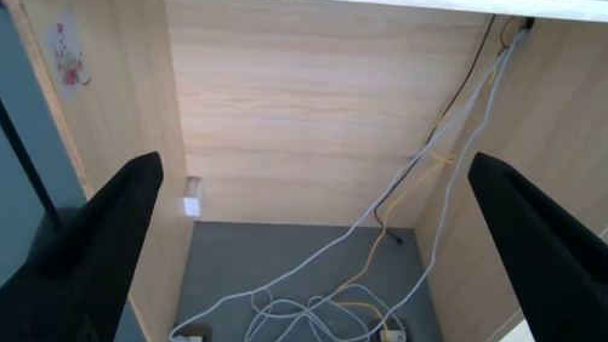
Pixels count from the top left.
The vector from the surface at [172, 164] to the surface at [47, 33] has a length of 60.7 cm.
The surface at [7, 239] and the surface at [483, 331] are 137.1 cm apart.
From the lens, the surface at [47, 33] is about 41.2 cm away.
